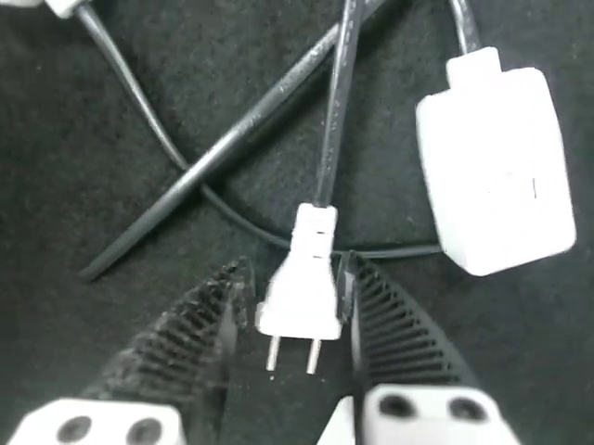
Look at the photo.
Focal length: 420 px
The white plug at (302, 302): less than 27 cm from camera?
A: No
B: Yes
B: Yes
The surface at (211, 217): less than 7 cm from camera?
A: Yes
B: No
B: No
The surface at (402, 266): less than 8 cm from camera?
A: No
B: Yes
A: No
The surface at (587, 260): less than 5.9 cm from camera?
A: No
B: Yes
A: No
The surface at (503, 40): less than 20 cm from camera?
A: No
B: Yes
B: Yes
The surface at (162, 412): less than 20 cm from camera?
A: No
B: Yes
B: Yes
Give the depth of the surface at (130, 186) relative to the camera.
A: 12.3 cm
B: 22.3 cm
A: 12.3 cm
